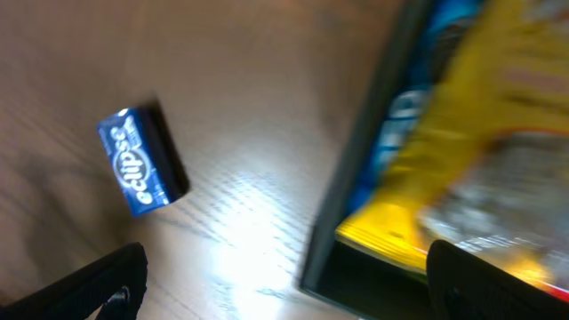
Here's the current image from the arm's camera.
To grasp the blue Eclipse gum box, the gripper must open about 0.05 meters.
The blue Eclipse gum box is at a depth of 0.21 meters.
